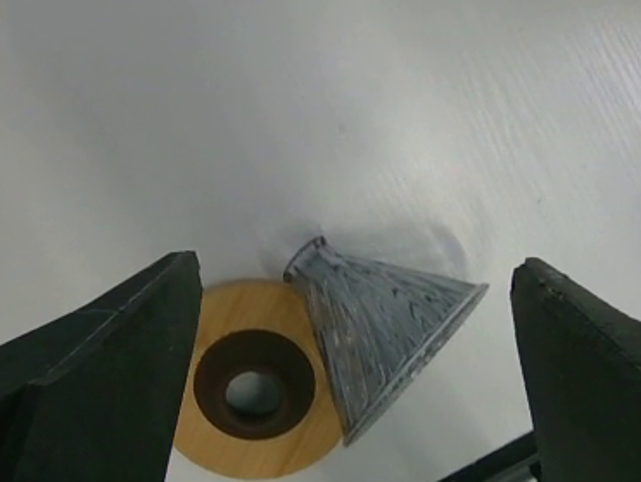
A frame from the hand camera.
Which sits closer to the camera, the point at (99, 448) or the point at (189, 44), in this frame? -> the point at (99, 448)
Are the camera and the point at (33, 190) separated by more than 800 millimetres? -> no
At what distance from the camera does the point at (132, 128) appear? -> ~363 millimetres
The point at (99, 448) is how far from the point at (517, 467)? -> ~376 millimetres
